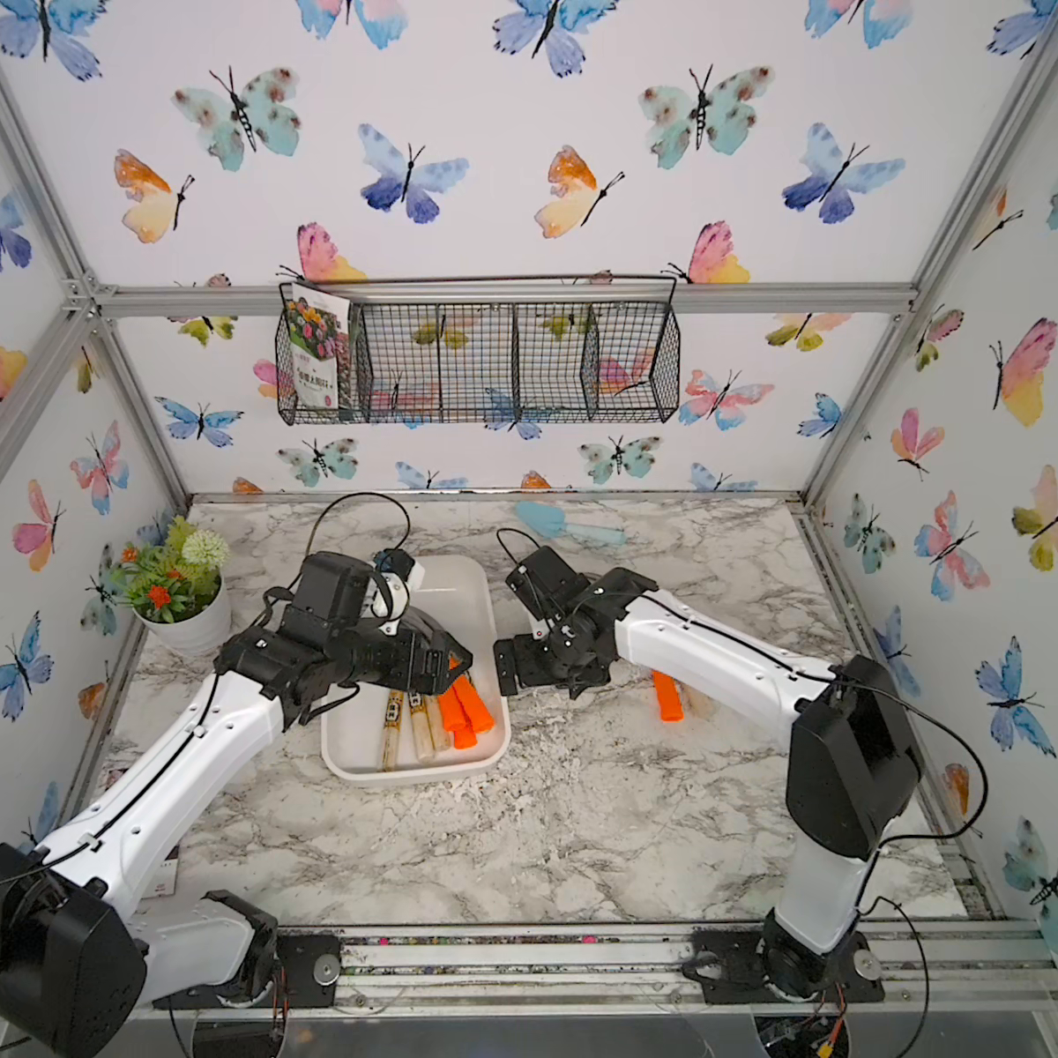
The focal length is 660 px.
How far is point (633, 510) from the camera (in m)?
1.223
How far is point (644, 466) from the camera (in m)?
1.241
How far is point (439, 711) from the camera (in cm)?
93.3
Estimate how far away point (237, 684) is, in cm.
53.5
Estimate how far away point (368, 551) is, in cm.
115.2
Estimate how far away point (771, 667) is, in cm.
52.3
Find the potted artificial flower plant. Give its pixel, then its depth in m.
(176, 592), 0.916 m
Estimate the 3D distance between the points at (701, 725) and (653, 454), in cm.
50.8
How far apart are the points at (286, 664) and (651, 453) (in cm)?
87.9
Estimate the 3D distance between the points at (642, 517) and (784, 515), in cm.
25.9
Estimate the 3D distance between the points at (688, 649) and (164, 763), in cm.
42.0
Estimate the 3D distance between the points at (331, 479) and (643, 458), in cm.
58.3
